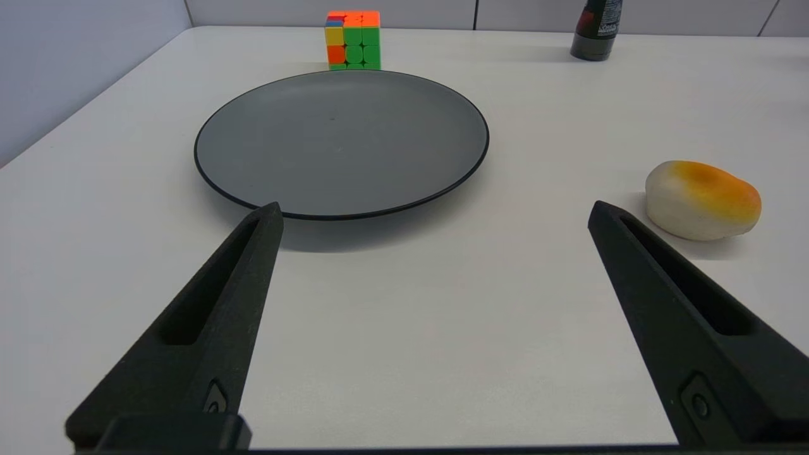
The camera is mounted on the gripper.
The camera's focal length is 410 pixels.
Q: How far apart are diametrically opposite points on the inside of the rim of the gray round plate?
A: 0.207 m
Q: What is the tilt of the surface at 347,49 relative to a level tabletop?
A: 90°
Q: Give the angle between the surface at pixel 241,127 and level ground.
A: 22°
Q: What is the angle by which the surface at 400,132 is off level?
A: 3°
